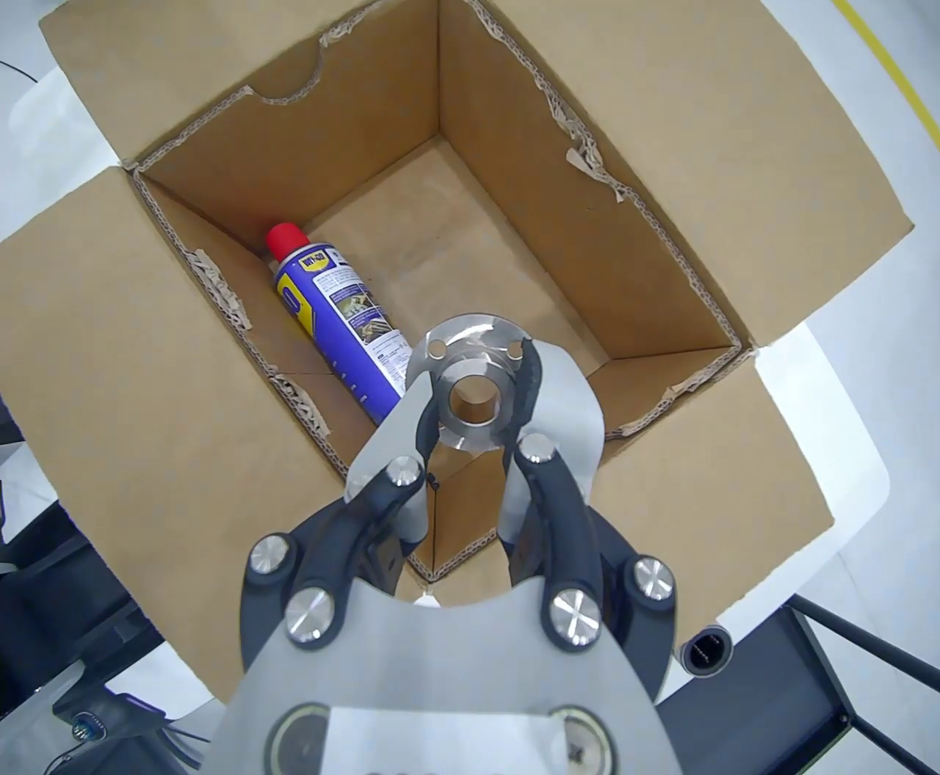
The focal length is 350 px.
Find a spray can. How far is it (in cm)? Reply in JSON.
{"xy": [334, 309], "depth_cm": 27.5}
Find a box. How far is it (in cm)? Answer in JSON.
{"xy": [514, 147], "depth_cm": 25.9}
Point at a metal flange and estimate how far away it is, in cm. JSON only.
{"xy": [470, 339], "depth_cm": 13.0}
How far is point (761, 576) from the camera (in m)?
0.20
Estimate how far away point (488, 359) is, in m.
0.13
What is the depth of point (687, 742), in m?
0.56
